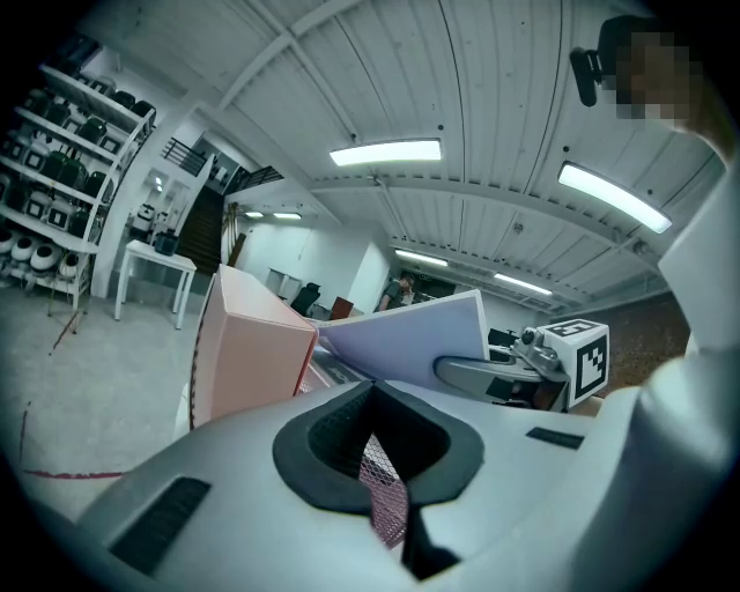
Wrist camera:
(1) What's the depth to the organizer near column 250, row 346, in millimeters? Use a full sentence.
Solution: From the lens, the organizer near column 250, row 346 is about 89 millimeters away.
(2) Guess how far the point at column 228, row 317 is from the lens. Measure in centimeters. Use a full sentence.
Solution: Measured from the camera, the point at column 228, row 317 is 8.0 centimeters away.
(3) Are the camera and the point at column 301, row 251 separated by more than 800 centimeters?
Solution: no
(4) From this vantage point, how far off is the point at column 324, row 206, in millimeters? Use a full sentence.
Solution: The camera sees the point at column 324, row 206 at a depth of 3375 millimeters.
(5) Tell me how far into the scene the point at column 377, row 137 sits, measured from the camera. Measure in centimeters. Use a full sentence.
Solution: The camera sees the point at column 377, row 137 at a depth of 159.5 centimeters.
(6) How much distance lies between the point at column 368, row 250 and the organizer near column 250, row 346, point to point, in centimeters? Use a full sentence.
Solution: The actual distance between the point at column 368, row 250 and the organizer near column 250, row 346 is close to 370.6 centimeters.
